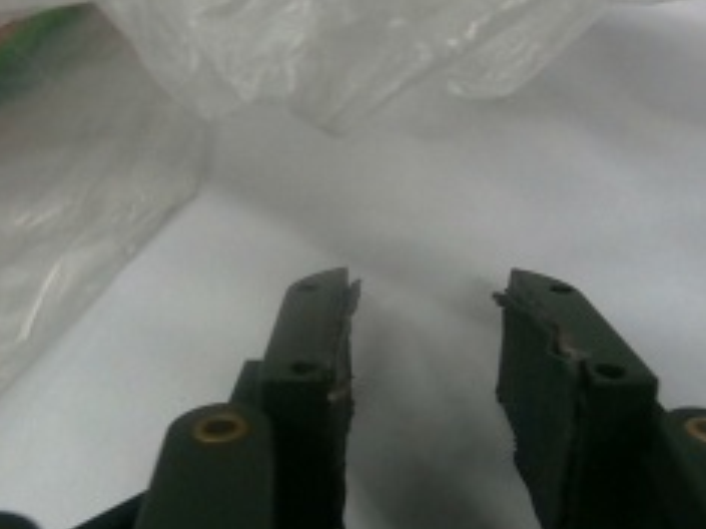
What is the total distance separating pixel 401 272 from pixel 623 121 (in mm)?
64

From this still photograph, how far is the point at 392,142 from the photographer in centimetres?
14.3

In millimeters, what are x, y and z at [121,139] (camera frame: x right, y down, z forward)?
(-52, -28, 149)

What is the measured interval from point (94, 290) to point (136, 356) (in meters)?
0.019

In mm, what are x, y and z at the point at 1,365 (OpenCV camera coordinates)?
(-66, 19, 122)

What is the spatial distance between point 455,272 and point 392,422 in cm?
3.4

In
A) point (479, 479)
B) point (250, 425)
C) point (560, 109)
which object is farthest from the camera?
point (560, 109)

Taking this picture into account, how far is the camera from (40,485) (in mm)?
109

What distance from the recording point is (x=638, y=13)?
16.7 cm

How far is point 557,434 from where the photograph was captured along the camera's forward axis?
75 millimetres

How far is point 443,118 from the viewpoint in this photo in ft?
0.483

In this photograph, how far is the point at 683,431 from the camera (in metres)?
0.066

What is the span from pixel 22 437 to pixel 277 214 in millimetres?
64

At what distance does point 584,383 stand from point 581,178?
0.081m

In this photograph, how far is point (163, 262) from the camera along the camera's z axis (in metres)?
0.132

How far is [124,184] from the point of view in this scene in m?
0.143

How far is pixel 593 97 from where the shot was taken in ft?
0.502

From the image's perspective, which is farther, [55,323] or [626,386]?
[55,323]

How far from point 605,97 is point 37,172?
0.129 m

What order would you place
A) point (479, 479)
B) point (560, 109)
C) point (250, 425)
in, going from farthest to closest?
point (560, 109) > point (479, 479) > point (250, 425)

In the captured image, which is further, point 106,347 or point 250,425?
point 106,347

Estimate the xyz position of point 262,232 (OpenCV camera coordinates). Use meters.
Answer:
(-0.019, -0.006, 0.136)

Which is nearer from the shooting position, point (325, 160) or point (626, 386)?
point (626, 386)
